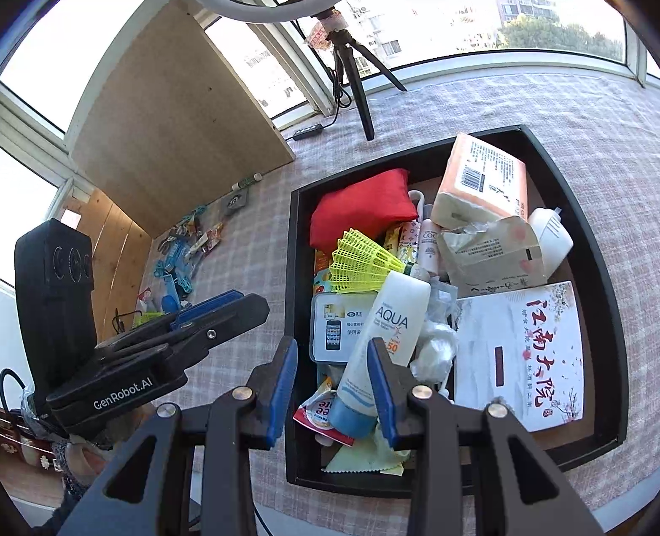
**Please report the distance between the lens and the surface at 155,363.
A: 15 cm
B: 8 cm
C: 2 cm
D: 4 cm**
B: 8 cm

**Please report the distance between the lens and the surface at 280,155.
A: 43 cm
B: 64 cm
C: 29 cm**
A: 43 cm

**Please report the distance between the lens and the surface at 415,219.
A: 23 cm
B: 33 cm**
A: 23 cm

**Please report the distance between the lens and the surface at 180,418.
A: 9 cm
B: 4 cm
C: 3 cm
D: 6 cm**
D: 6 cm

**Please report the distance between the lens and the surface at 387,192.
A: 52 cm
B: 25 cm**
B: 25 cm

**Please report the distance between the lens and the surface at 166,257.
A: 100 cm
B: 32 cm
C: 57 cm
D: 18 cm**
C: 57 cm

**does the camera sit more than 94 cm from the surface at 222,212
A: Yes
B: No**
B: No

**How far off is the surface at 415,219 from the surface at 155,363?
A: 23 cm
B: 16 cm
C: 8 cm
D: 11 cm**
A: 23 cm

